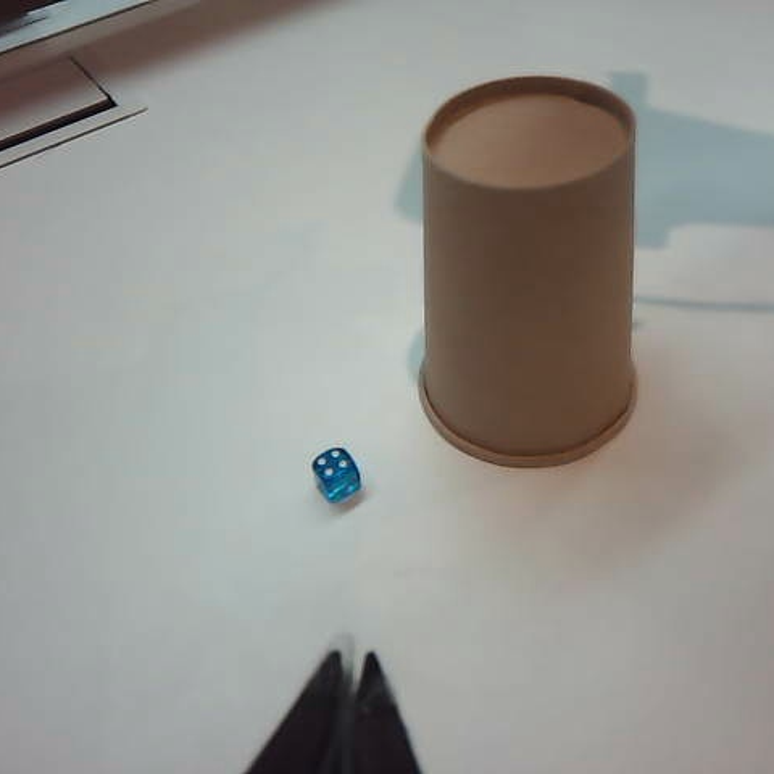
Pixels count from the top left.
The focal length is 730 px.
Reading the image line by line, starting at the top like a page of text, which of the tan paper cup or the blue die at (336,471) comes later? Return JSON.
=> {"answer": "the blue die"}
From the camera's view, which side of the tan paper cup should I push, right or left, to slide it toward the blue die at (336,471)? Return JSON.
=> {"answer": "right"}
Would nudging the blue die at (336,471) leftward in the camera's view give it more room from the tan paper cup? Return JSON.
=> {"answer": "yes"}
If someone viewed this photo upside down, would the tan paper cup look lower than the blue die at (336,471) to them? Return JSON.
=> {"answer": "yes"}
